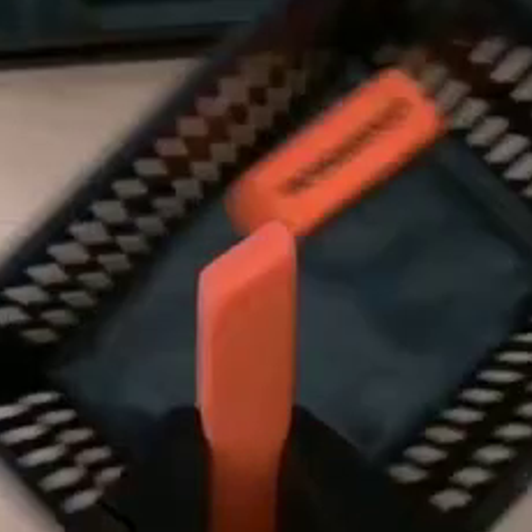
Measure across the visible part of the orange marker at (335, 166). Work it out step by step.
True size ≈ 2.2 cm
Opposite edges: (307, 128), (357, 195)
Size in pixels = sqrt((357 - 307)^2 + (195 - 128)^2) = 84 px
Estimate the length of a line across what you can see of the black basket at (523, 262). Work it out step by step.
True size ≈ 11.4 cm
Opposite edges: (160, 109), (528, 477)
Size in pixels = sqrt((528 - 160)^2 + (477 - 109)^2) = 520 px
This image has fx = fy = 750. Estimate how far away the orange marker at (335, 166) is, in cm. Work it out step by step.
Depth = focal length * true size / size in pixels = 750 * 2.2 / 84 = 19.6 cm
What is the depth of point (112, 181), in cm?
17.4
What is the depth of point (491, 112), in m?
0.192
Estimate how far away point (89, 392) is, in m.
0.209
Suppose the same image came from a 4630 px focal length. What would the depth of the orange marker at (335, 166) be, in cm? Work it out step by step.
Depth = focal length * true size / size in pixels = 4630 * 2.2 / 84 = 121.3 cm
